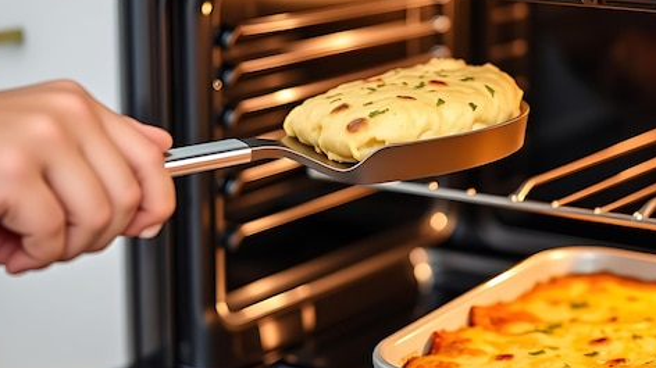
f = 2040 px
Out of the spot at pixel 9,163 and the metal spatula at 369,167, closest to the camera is the spot at pixel 9,163.
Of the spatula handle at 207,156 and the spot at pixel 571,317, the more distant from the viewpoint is the spot at pixel 571,317.
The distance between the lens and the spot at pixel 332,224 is 1.63 m.
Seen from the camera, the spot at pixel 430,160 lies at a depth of 1.22 m.
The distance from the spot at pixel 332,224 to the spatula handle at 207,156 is 0.55 m.
